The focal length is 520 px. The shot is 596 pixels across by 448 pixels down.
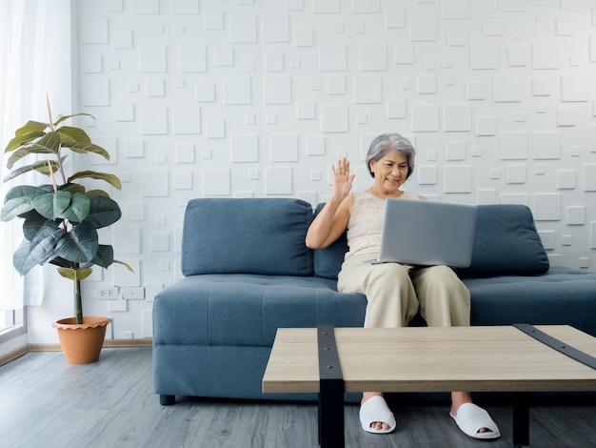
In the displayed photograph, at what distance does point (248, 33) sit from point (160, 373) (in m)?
1.97

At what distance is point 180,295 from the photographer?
2156mm

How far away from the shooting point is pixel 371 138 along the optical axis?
10.1 ft

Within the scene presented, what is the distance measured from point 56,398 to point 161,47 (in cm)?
199

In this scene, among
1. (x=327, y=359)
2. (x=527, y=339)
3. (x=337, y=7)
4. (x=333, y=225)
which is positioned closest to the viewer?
(x=327, y=359)

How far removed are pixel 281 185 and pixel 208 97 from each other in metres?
0.67

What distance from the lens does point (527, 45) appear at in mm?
3055

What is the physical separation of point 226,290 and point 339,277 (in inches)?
20.9

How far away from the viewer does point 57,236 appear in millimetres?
2689

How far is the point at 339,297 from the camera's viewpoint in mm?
2131

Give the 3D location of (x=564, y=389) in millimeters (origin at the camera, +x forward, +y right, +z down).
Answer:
(1074, 545, 338)

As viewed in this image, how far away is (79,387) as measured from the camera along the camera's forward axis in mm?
2391

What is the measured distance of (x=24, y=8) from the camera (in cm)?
280

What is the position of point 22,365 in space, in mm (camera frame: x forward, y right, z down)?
(2770, -1456, 747)

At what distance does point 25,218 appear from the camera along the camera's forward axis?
2719 mm

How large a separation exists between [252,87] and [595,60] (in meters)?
2.01

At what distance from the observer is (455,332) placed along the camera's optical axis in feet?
4.99

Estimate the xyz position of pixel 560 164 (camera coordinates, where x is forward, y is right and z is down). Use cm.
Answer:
(307, 154, -35)

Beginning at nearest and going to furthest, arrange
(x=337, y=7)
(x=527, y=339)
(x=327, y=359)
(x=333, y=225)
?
(x=327, y=359) < (x=527, y=339) < (x=333, y=225) < (x=337, y=7)

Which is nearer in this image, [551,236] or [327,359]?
[327,359]

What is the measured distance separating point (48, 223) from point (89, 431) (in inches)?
49.3

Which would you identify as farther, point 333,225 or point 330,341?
point 333,225
